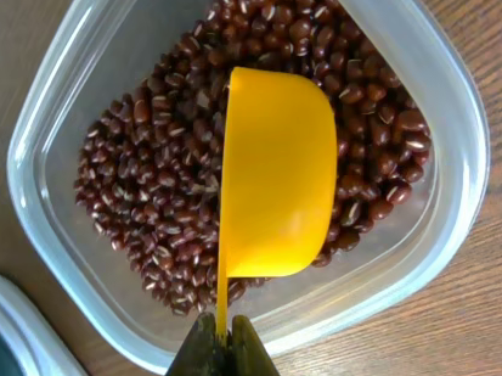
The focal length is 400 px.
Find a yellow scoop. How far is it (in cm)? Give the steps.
Position in the image: (278, 166)
Endpoints: (221, 202), (331, 208)
Apparent size = √((331 - 221)² + (208 - 202)²) = 110 px
Physical size ≈ 2.9 cm
Distance = focal length · physical size / apparent size = 400 · 2.9 / 110 = 10.5 cm
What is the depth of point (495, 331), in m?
0.16
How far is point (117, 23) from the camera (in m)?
0.12
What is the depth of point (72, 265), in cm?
16.8
